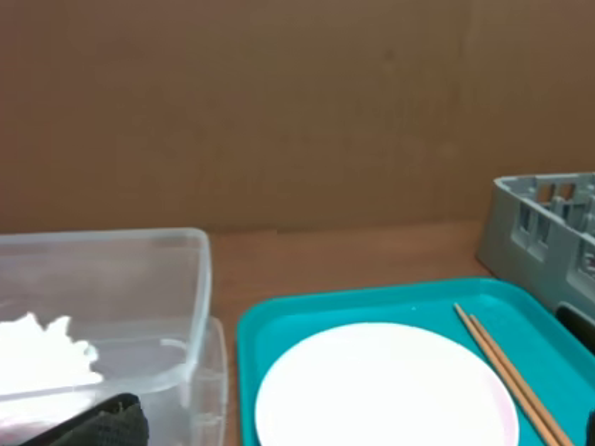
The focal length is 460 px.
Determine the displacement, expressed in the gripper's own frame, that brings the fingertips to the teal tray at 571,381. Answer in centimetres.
The TCP reaches the teal tray at 571,381 after a tool-frame translation of 17.5cm to the right, 19.9cm down and 23.9cm forward.
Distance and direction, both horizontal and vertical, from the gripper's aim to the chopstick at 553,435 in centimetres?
13.7cm to the right and 19.7cm down, then it's aligned.
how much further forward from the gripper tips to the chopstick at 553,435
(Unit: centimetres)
The chopstick at 553,435: 17.8cm.
